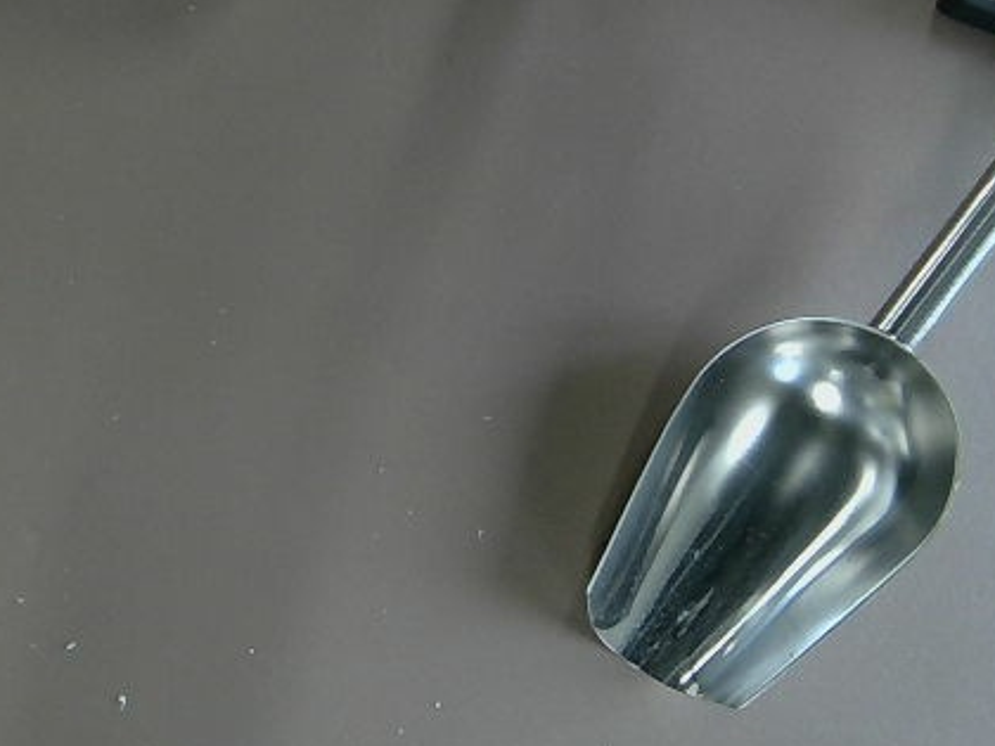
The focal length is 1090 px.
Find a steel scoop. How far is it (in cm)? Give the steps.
Location: (771, 515)
Endpoints: (767, 325), (954, 482)
Apparent size = sqrt((954 - 767)**2 + (482 - 325)**2) = 244 px
Physical size ~ 8.2 cm
Distance from the camera = focal length * physical size / apparent size = 1090 * 8.2 / 244 = 36.6 cm
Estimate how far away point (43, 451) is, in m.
0.397
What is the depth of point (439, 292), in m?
0.409
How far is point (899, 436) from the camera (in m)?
0.379
